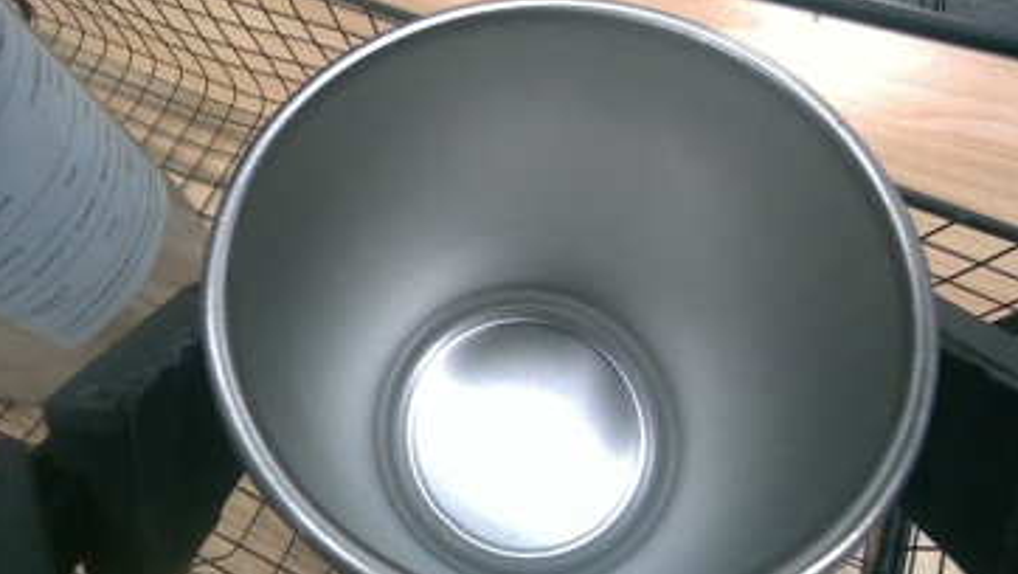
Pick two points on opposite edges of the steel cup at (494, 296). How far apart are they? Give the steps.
Real size: about 8.0 cm
Edges: (203, 296), (929, 296)
Size in the image = 929 - 203 = 726 px
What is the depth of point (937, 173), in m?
0.21
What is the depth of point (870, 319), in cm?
7.4
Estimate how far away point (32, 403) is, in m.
0.19
